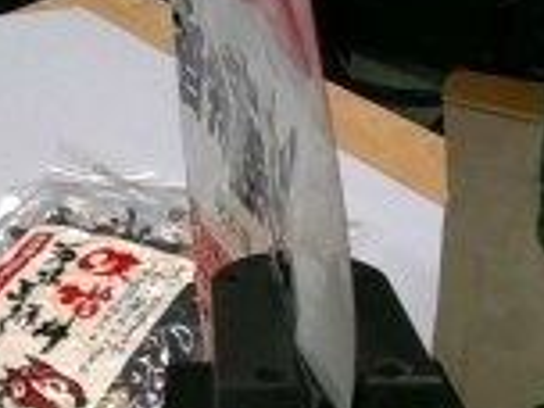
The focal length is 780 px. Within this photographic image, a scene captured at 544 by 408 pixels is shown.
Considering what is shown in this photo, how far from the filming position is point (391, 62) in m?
1.82

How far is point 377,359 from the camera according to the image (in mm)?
82

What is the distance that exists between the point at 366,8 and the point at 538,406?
1.60 metres

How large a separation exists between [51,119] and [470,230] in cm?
36.7

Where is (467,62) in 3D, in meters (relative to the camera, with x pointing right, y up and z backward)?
(0.416, 0.300, -1.725)

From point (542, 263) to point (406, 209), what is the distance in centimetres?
21.9

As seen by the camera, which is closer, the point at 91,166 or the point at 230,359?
the point at 230,359

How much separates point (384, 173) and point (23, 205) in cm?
21.0

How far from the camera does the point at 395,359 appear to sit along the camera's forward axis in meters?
0.08

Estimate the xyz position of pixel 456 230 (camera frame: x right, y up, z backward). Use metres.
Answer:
(0.053, -0.008, -0.231)

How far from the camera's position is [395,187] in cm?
44.7

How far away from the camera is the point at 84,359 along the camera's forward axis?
0.32 metres

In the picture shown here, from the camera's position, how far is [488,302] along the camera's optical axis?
229 millimetres

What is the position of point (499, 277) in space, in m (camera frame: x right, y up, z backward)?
(0.064, -0.021, -0.224)

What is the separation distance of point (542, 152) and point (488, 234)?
3.1 cm

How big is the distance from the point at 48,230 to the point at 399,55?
1.49 m

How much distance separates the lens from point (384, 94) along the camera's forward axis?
5.646 feet

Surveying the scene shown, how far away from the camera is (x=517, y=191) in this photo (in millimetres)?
210

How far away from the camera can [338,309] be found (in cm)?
8.0
